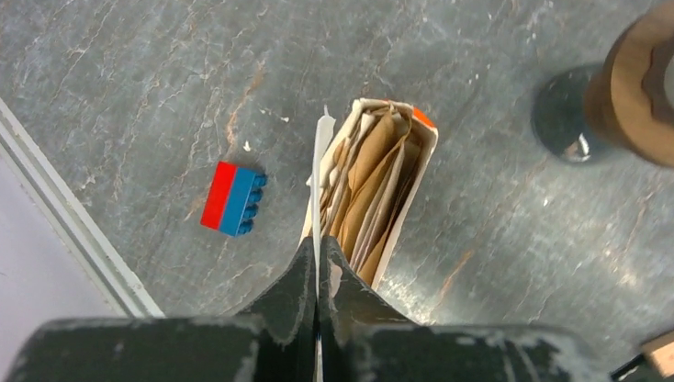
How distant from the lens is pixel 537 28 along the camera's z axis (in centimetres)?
36.5

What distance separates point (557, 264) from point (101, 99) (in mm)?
483

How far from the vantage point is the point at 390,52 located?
379 millimetres

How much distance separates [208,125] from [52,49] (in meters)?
0.197

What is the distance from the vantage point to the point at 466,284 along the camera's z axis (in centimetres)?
37.8

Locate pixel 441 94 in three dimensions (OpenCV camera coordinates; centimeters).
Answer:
(9.7, -9.1, 37.6)

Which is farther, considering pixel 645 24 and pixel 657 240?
pixel 657 240

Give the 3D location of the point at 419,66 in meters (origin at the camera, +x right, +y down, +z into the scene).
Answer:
(0.077, -0.117, 0.377)

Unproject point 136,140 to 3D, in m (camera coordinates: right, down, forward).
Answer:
(-0.210, -0.052, 0.409)

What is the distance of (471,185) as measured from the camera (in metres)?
0.375

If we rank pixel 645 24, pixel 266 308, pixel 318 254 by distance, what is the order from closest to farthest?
pixel 266 308 → pixel 318 254 → pixel 645 24

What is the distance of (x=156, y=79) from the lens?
405 millimetres

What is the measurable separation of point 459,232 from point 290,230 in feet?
0.533

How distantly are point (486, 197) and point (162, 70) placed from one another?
0.345 m

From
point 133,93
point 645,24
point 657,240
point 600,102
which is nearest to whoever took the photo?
point 645,24

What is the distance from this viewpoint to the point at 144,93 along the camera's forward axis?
407mm

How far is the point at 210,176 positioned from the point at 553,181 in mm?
328

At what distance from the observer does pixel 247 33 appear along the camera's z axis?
0.393 meters

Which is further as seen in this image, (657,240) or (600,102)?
(657,240)

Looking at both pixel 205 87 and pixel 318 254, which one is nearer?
pixel 318 254

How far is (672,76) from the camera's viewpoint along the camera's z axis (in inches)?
8.16

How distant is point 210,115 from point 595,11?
370mm

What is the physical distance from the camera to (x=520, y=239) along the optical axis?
1.221 ft
